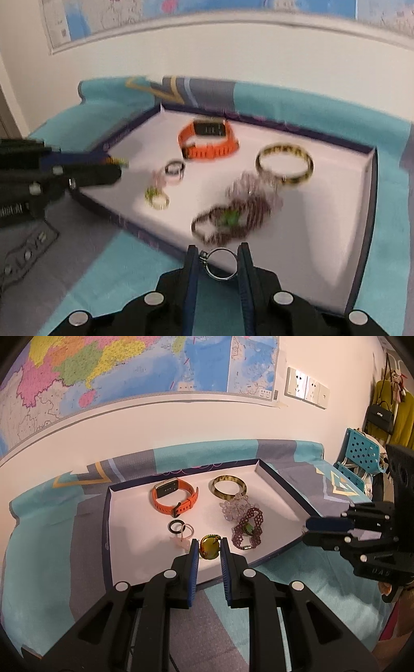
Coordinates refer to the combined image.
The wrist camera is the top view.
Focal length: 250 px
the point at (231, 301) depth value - 0.154 m
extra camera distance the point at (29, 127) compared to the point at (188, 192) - 0.905 m
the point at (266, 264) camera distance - 0.172 m
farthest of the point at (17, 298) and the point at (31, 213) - the point at (17, 298)
